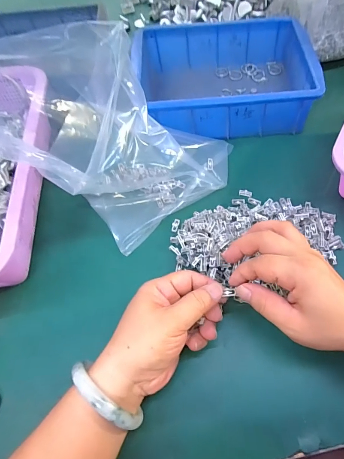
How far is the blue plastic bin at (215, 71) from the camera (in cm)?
42.7
